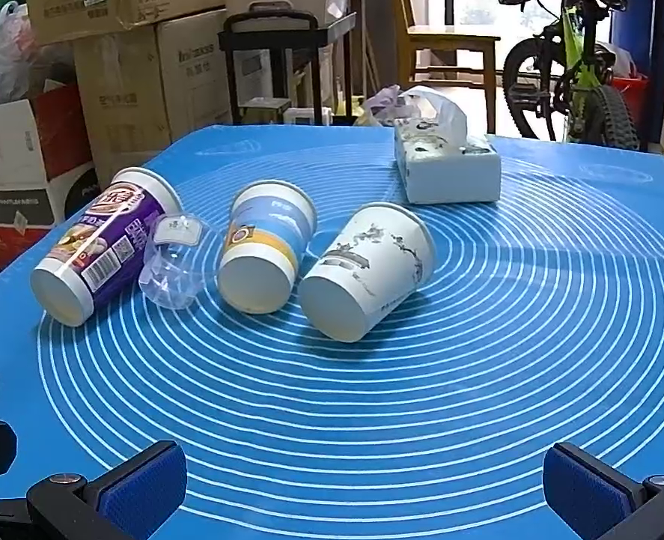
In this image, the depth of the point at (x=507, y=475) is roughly 25.1 cm.
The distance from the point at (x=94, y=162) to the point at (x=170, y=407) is 95.6 cm.
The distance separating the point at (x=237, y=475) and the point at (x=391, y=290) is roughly 14.6 cm.
